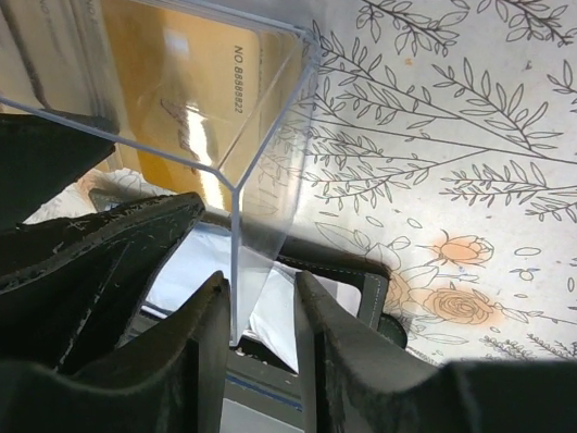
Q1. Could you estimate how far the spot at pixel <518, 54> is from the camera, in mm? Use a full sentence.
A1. Seen from the camera, the spot at pixel <518, 54> lies at a depth of 120 mm.

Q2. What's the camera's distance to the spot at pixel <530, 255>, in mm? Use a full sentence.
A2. In this image, the depth of the spot at pixel <530, 255> is roughly 170 mm.

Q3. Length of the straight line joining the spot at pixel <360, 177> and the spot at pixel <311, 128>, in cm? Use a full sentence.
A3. The spot at pixel <311, 128> lies at a distance from the spot at pixel <360, 177> of about 2.6 cm.

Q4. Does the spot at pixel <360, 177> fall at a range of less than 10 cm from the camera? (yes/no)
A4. no

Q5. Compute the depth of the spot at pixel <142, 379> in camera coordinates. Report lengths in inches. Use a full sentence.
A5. The estimated depth of the spot at pixel <142, 379> from the camera is 2.5 in.

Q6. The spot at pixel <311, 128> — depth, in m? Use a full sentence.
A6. The camera sees the spot at pixel <311, 128> at a depth of 0.163 m.

